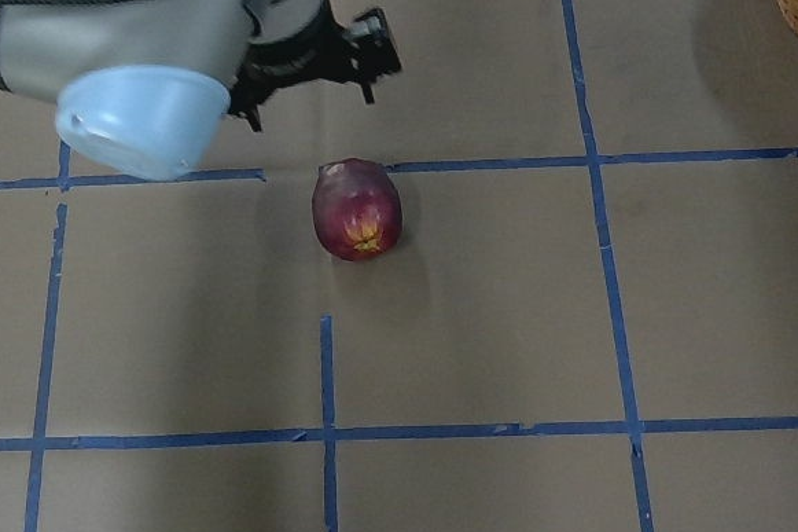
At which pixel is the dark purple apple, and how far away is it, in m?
(357, 211), 0.790 m
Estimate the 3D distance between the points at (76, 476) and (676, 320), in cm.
51.5
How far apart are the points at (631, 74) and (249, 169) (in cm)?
37.2
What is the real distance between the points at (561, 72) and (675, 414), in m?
0.33
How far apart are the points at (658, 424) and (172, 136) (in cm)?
51.8
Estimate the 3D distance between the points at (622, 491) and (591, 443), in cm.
4.2
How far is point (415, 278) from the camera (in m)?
0.84
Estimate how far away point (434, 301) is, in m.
0.83
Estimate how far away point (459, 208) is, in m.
0.86
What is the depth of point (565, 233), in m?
0.85
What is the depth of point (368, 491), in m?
0.77
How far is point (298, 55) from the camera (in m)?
0.62
